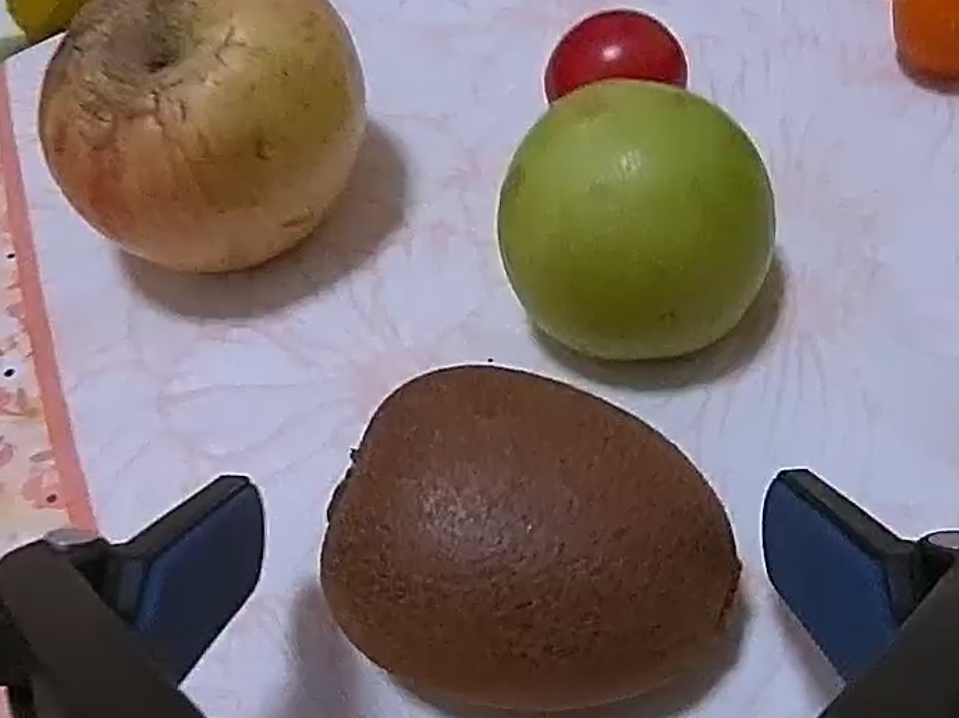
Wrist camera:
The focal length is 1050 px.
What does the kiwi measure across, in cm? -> 6.2 centimeters
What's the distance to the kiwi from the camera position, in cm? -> 14.1 centimeters
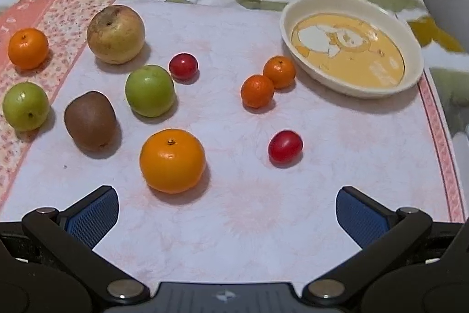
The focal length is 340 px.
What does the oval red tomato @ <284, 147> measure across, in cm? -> 3.6 centimeters
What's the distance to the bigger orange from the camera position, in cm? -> 28.0 centimeters
